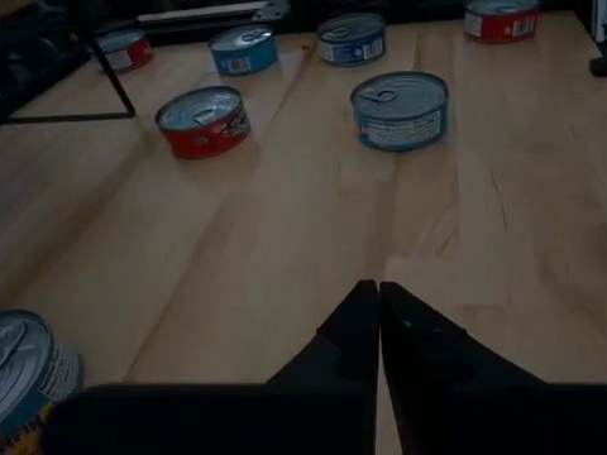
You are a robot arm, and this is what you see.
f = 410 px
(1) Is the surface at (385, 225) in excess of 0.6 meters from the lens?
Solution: No
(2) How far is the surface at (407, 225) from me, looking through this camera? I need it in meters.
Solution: 0.278 meters
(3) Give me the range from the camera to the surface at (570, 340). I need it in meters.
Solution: 0.195 meters
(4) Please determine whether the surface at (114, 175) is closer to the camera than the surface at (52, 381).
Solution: No
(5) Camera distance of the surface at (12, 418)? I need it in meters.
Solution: 0.206 meters
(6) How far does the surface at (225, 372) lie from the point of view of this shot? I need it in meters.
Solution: 0.227 meters
